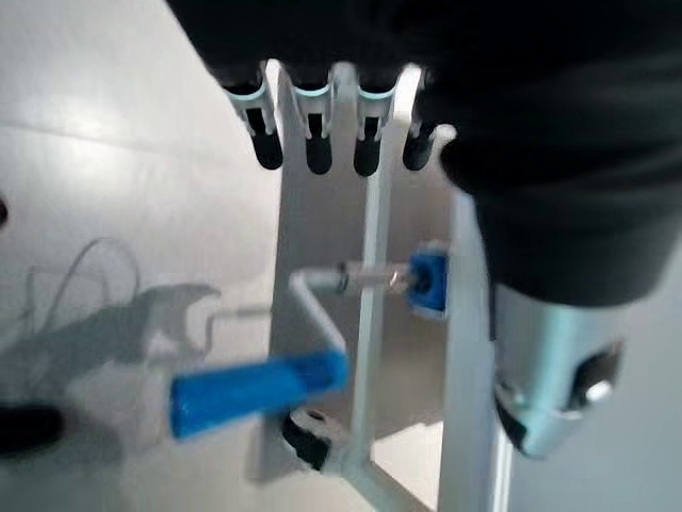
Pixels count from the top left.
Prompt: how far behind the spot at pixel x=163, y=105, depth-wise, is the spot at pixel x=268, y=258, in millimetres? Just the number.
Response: 127

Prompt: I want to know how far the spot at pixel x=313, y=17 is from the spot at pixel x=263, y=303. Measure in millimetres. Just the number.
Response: 666

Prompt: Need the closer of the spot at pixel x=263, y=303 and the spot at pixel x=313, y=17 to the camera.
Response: spot at pixel x=313, y=17

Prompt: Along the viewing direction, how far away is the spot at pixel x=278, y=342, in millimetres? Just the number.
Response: 724

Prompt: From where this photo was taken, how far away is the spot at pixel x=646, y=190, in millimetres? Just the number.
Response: 109

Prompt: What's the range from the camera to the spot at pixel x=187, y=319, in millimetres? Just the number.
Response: 603

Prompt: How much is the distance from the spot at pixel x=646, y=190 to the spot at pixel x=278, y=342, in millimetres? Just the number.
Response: 687

